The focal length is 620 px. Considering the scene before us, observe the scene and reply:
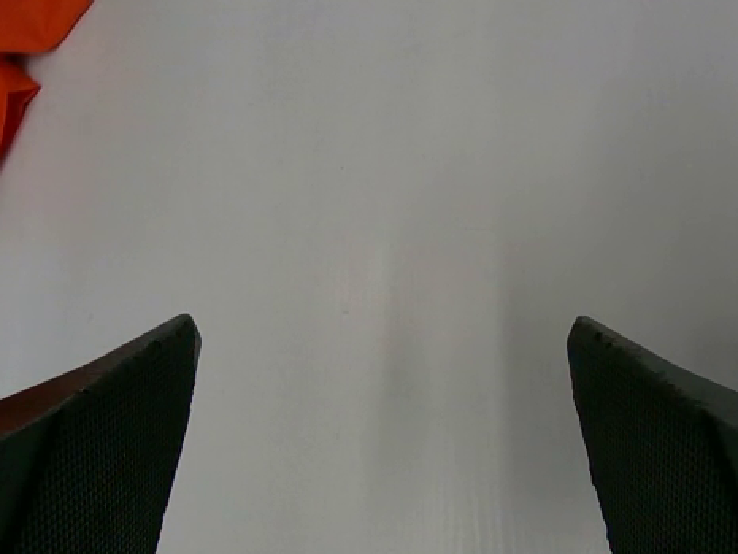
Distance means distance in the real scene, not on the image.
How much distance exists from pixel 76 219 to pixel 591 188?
393 millimetres

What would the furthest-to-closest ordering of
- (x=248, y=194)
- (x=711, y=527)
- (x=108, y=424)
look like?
(x=248, y=194) > (x=108, y=424) > (x=711, y=527)

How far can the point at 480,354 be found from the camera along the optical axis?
256mm

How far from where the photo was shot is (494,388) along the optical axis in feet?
0.815

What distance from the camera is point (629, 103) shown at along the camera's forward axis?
24.4 centimetres

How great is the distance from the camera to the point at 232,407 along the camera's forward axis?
1.097ft

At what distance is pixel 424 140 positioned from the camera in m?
0.300

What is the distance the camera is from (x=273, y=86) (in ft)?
1.240

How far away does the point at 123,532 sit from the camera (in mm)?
111

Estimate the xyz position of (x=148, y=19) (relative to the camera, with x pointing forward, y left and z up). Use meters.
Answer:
(0.489, 0.171, 0.200)

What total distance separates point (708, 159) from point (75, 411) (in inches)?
8.60

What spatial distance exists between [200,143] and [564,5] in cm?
24.0

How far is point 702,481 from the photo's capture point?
87mm

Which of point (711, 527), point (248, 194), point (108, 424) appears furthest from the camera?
point (248, 194)

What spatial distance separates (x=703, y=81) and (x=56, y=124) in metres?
0.509

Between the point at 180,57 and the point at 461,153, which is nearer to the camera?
the point at 461,153

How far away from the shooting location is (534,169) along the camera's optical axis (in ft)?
0.859

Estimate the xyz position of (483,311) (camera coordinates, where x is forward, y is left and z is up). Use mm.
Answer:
(260, -48, -15)

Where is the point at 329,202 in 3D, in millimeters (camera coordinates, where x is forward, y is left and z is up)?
(328, 21, 39)

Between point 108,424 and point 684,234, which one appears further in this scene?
point 684,234

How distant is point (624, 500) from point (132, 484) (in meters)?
0.094

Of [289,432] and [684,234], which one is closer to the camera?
[684,234]

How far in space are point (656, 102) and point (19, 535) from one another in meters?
0.244
